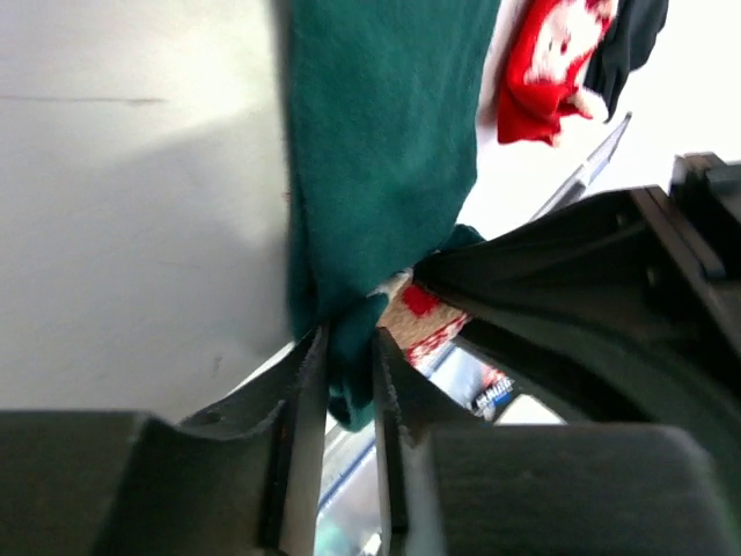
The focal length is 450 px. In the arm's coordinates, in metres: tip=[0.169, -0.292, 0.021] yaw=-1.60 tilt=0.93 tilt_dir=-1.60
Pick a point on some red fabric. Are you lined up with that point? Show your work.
Red fabric: pixel (530, 110)
Going straight down, the gripper lands at: (316, 312)
Gap right in the picture ≈ 0.116 m
Gap up in the picture ≈ 0.028 m
Picture right, in the arm's axes = (cos(yaw), sin(yaw)) = (cos(-1.60), sin(-1.60)) = (-0.029, -1.000)
Picture up, in the arm's axes = (-sin(yaw), cos(yaw)) = (1.000, -0.029)
Move = gap right × picture right + gap up × picture up = 0.116 × (-0.029, -1.000) + 0.028 × (1.000, -0.029) = (0.025, -0.117) m
New position = tip + move = (0.169, -0.292) + (0.025, -0.117) = (0.194, -0.409) m
Distance to move = √(0.025² + (-0.117)²) = 0.120 m
Lined up (within 0.02 m)? 0.120 ≥ 0.02, so no
